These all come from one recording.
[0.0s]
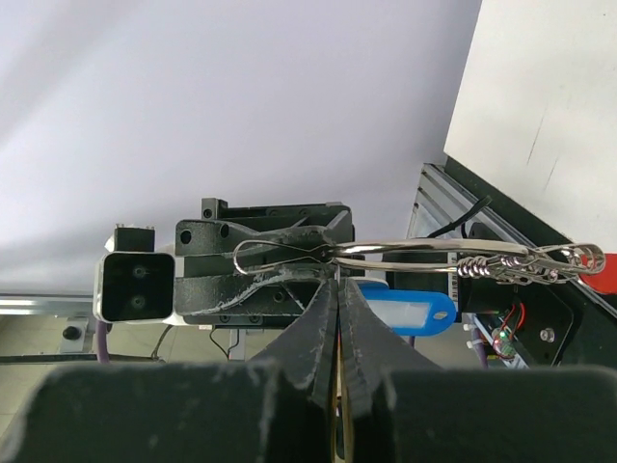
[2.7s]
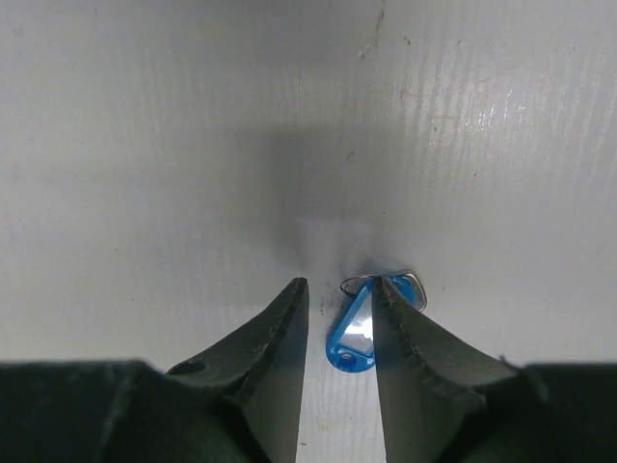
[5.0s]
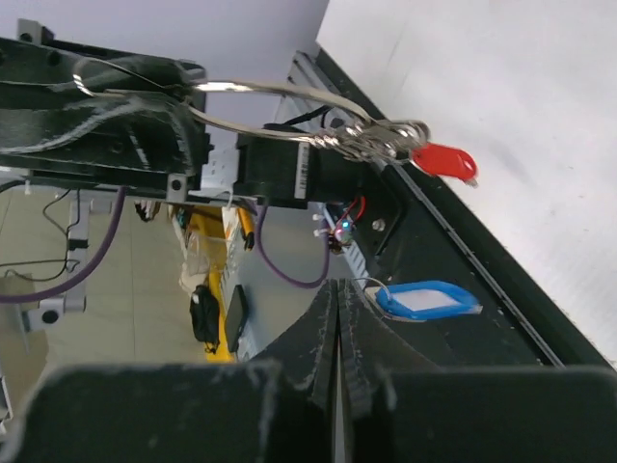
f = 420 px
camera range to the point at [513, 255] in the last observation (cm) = 29
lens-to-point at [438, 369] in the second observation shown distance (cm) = 7
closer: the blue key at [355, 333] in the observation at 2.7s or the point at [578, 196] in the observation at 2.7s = point at [578, 196] in the observation at 2.7s
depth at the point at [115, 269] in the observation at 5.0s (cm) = 294
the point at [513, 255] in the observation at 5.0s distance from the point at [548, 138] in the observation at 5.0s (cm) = 9
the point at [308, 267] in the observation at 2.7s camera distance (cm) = 16
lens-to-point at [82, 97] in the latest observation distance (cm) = 19
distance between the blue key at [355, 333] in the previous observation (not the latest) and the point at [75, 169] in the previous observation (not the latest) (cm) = 12
